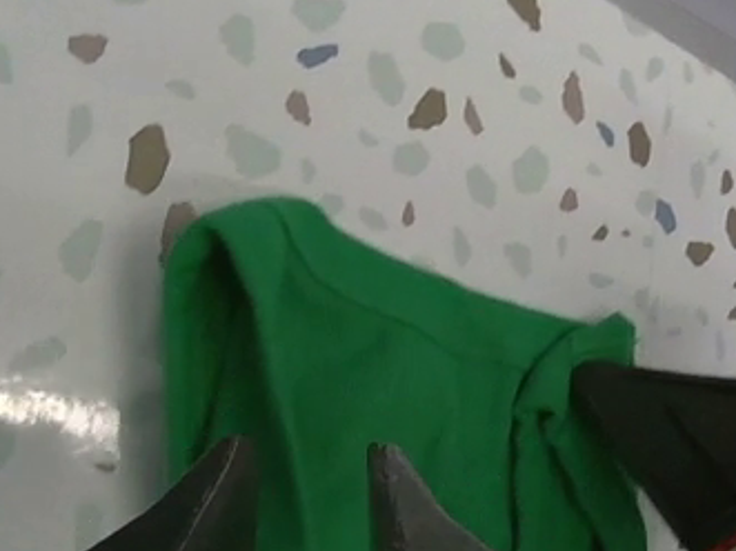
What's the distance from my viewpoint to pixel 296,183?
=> 272 mm.
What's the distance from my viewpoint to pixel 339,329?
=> 267 mm.
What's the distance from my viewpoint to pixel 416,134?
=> 301 mm.
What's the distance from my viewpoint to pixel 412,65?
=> 304 mm.
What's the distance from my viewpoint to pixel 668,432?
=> 285 mm.
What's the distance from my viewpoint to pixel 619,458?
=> 291 mm.
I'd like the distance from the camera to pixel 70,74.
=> 237 mm.
